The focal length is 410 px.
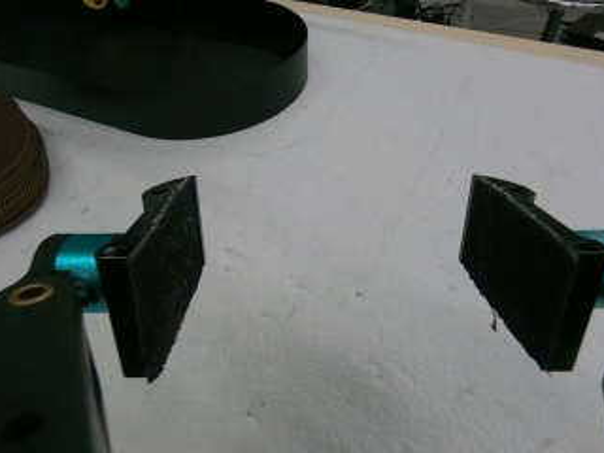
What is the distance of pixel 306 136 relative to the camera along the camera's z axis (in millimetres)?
248

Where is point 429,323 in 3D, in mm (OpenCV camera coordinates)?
(50, 38, 161)

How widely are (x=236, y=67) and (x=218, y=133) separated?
0.291ft

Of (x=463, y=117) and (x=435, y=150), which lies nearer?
(x=435, y=150)

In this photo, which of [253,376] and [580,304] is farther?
[253,376]

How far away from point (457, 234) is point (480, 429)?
0.281 feet

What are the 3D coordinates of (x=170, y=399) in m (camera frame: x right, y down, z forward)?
(-0.047, 0.061, 0.145)

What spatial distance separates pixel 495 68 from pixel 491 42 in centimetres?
5.2

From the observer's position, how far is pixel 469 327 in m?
0.16

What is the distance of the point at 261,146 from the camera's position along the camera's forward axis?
0.24 metres

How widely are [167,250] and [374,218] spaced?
131mm

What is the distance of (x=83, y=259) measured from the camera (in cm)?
8.0

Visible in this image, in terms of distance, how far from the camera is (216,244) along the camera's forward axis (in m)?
0.19

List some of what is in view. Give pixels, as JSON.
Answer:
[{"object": "tray", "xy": [184, 93]}]

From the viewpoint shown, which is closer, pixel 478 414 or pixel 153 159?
pixel 478 414

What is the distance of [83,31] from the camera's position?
36.9cm

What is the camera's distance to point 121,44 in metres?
0.35

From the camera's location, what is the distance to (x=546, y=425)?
0.14 m
